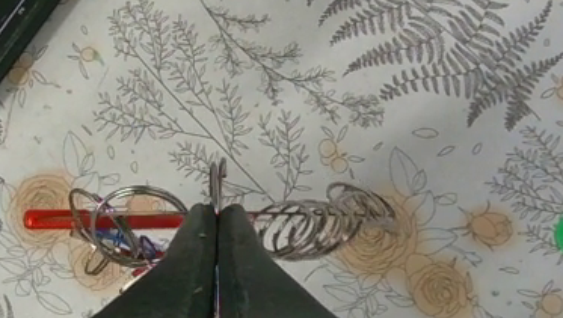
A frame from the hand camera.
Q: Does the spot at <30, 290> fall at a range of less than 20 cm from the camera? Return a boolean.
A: False
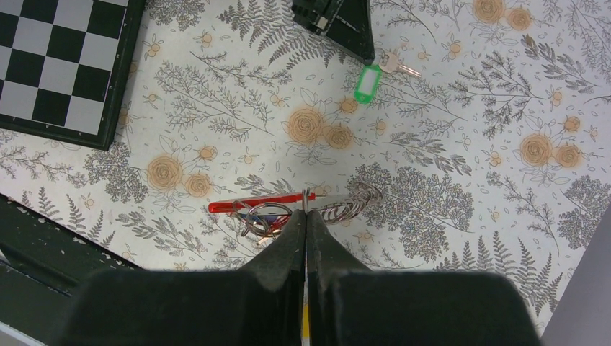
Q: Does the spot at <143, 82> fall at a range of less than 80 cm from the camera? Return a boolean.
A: True
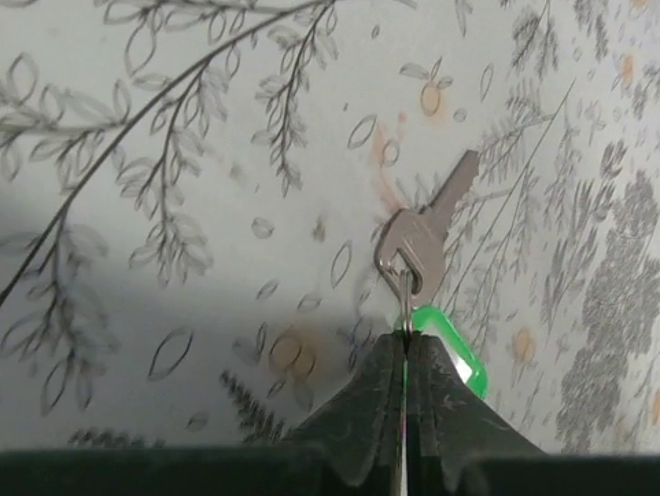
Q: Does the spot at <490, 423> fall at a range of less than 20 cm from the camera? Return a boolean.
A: True
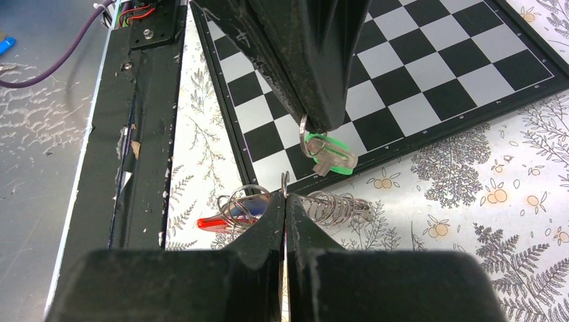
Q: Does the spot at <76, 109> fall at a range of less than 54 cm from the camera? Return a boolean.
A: True
